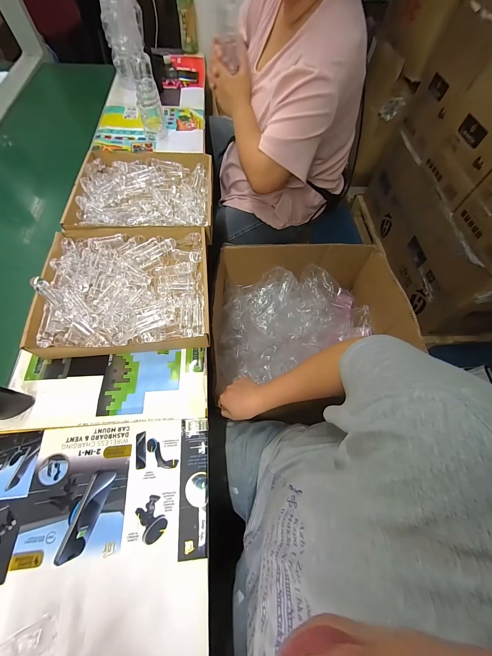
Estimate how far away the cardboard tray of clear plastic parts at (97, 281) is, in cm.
50.0
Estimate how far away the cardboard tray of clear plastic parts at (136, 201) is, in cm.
62.7
